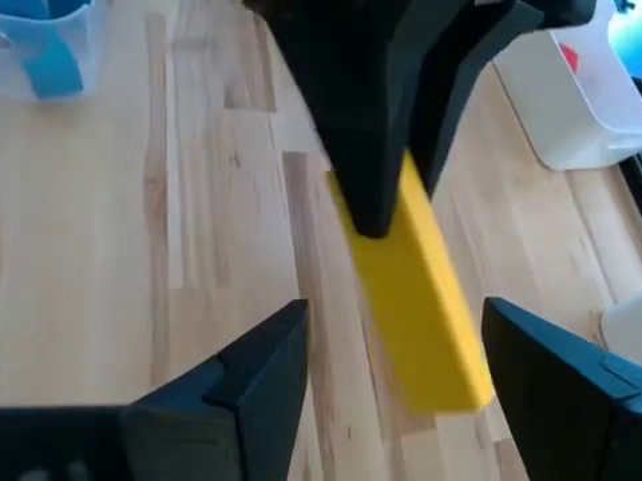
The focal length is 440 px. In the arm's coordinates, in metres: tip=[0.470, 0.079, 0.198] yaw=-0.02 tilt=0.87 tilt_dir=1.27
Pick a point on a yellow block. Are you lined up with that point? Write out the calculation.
Yellow block: at (412, 289)
Spot straight below the gripper: (278, 402)
Offset right in the picture: about 0.014 m
Offset up in the picture: about 0.016 m
Picture right, in the arm's axes = (cos(yaw), sin(yaw)) = (cos(-0.02), sin(-0.02)) = (1.000, -0.020)
Picture up, in the arm's axes = (-sin(yaw), cos(yaw)) = (0.020, 1.000)
Move = offset right * picture right + offset up * picture up = 0.014 * (1.000, -0.020) + 0.016 * (0.020, 1.000) = (0.014, 0.016) m
Goal = tip + move = (0.470, 0.079) + (0.014, 0.016) = (0.484, 0.095) m
Length of the move = sqrt(0.014^2 + 0.016^2) = 0.021 m
Lined up (within 0.02 m)? 0.021 >= 0.02, so no
